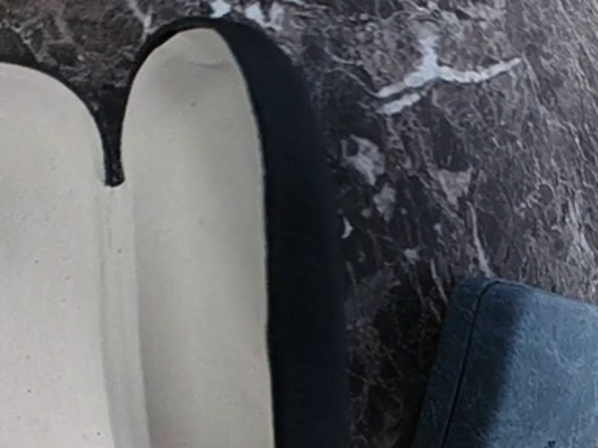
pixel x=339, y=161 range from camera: 16.1 centimetres.
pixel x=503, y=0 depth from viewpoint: 18.8 centimetres.
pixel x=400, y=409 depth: 17.1 centimetres.
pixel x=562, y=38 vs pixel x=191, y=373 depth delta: 8.0 centimetres.
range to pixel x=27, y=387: 11.1 centimetres.
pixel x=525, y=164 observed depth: 19.2 centimetres.
